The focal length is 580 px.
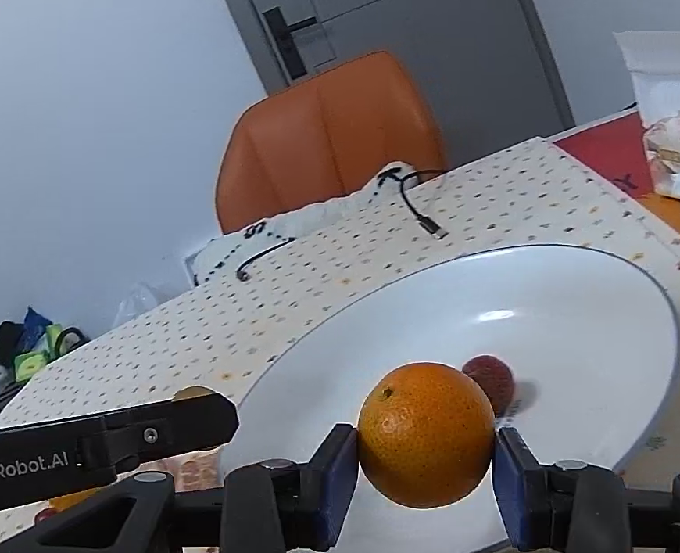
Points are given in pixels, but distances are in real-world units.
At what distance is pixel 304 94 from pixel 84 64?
106.0cm

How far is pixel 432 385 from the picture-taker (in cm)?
13.1

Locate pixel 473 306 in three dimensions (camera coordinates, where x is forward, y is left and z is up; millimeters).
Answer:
(311, -72, -16)

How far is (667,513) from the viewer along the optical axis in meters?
0.077

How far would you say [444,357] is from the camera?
30.3 cm

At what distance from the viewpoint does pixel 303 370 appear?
31.5cm

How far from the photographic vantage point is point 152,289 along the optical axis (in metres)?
1.855

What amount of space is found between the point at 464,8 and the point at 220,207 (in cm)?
109.5

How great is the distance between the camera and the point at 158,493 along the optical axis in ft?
0.280

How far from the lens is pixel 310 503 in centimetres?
9.6

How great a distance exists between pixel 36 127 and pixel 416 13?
1.335 metres

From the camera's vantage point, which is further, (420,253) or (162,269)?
(162,269)

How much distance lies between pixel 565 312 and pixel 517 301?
0.104 feet

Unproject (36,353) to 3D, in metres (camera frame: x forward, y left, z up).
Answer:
(1.900, 1.111, -0.264)

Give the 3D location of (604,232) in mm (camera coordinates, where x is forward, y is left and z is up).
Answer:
(354, -172, 30)

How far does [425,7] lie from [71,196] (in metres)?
1.339

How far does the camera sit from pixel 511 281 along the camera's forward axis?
0.983 ft

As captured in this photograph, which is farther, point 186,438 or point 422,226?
point 422,226

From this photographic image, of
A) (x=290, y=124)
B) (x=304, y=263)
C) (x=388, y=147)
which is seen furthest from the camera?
(x=290, y=124)

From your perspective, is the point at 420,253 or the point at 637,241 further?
the point at 420,253

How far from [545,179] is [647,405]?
36.2 centimetres

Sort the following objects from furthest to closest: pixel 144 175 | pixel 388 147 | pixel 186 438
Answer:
1. pixel 144 175
2. pixel 388 147
3. pixel 186 438

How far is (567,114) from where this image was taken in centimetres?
181.1
